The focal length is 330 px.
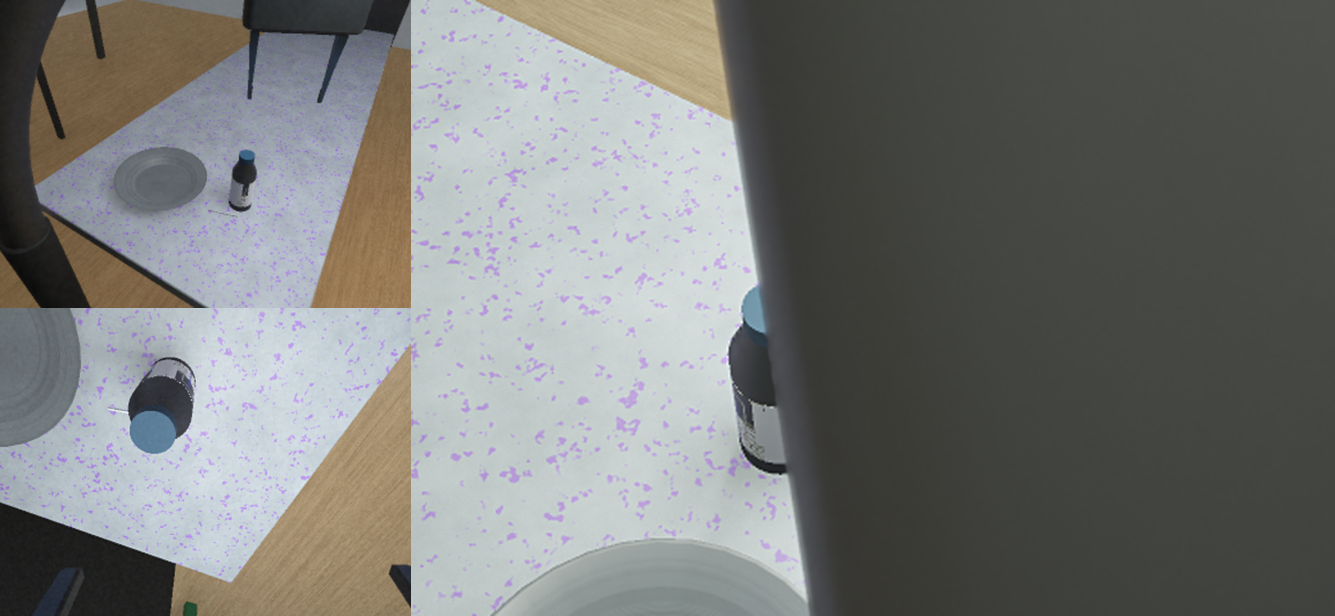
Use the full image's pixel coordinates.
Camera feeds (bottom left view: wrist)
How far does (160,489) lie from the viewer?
39.3 centimetres

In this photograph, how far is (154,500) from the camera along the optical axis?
1.313ft

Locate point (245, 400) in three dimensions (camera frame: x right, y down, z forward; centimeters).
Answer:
(4.1, -6.4, 34.3)

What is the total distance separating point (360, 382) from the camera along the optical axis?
1.098ft

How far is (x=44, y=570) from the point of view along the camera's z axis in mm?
670

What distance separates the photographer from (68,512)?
0.41 m

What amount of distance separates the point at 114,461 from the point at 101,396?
0.07m

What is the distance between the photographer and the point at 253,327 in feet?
1.02

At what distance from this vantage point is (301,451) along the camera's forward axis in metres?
0.37

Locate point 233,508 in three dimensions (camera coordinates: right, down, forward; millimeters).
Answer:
(35, 59, 406)

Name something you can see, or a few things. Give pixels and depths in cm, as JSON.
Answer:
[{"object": "bottle", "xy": [162, 405], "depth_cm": 22.4}]

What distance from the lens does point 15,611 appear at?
0.58m

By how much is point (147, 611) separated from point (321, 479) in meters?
0.95
